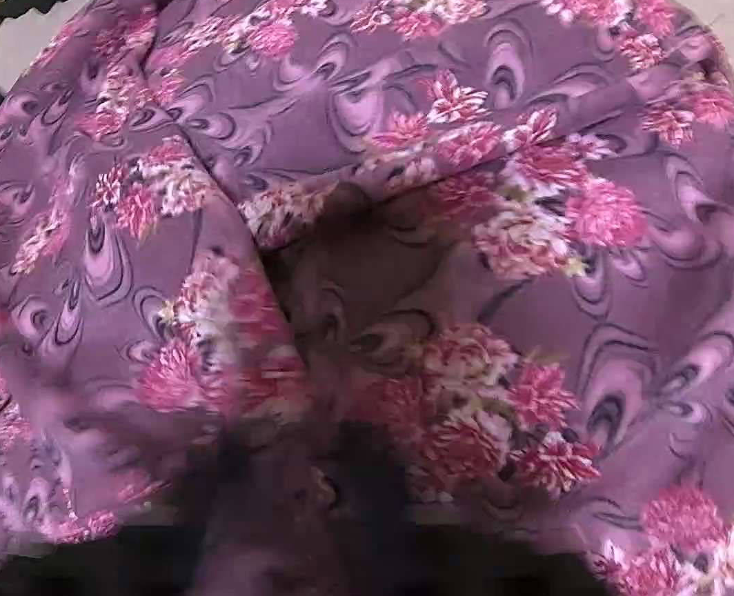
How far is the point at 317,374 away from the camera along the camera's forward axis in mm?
126

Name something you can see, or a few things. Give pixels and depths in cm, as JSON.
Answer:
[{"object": "purple floral garment", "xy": [363, 150], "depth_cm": 14.2}]

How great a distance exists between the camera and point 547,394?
109 mm

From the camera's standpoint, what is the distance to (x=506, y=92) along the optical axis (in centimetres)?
13.2

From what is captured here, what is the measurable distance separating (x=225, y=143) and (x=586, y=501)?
17.9cm

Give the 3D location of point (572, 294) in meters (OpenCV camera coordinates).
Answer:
(0.061, -0.002, 0.114)

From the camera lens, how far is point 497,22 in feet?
0.436

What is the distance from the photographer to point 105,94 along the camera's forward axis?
0.188 meters

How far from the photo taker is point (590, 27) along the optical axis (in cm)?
11.0

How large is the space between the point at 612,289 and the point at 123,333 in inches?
6.31

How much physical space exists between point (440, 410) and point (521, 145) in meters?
0.087

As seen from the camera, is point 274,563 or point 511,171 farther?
point 511,171

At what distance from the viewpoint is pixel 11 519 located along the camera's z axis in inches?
5.58

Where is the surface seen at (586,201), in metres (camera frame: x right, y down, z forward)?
(0.069, -0.030, 0.117)

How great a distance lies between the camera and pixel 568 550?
0.301 ft

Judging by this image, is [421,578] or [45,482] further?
[45,482]

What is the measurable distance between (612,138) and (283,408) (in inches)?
5.22

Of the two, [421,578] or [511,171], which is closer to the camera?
[421,578]
